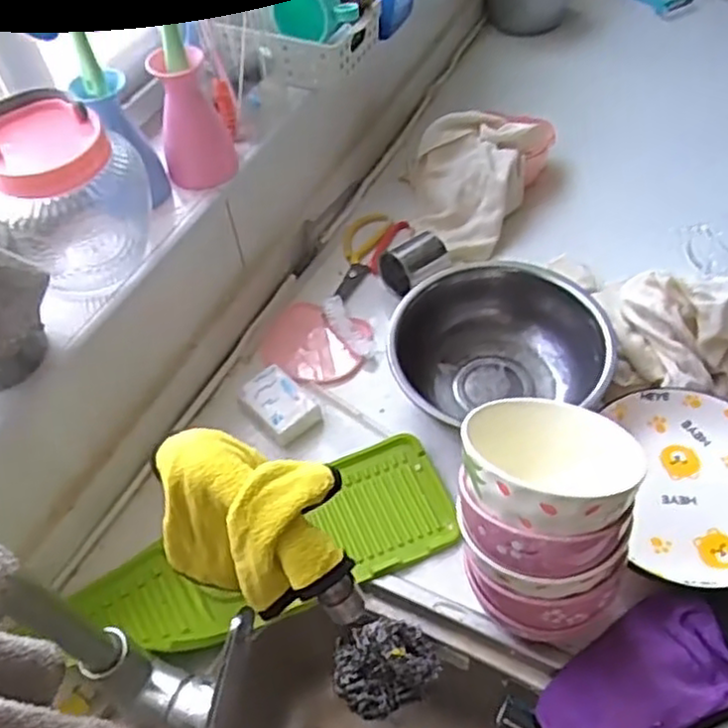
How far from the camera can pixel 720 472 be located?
62.2 cm

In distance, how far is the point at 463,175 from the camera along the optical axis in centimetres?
85.3

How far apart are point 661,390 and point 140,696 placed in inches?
19.50

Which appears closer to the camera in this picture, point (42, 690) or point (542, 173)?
point (42, 690)

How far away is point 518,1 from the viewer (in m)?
1.118

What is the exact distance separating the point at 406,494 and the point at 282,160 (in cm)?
38.3

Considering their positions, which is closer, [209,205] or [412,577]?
[412,577]

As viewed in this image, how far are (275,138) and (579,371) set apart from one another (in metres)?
0.393

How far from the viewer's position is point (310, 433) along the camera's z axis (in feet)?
2.326

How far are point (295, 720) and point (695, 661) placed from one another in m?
0.374

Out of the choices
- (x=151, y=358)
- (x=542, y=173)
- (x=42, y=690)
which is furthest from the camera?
(x=542, y=173)

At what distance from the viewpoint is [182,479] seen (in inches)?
15.84

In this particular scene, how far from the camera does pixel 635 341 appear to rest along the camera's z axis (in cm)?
69.2

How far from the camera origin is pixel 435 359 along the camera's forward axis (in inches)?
28.65

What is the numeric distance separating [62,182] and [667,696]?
583 mm

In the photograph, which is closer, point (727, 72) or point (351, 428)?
point (351, 428)

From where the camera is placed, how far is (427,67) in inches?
40.75

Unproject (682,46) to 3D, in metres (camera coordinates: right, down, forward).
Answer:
(0.491, -0.489, 1.120)

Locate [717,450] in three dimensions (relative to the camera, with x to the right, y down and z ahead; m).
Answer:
(0.311, 0.076, 0.640)

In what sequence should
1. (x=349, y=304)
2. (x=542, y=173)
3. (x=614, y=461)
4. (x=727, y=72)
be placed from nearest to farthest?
(x=614, y=461) → (x=349, y=304) → (x=542, y=173) → (x=727, y=72)

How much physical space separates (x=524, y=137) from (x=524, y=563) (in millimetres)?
574

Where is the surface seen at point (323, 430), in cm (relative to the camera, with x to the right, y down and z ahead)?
(-4.0, 6.6, 71.8)

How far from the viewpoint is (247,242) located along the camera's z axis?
764 millimetres
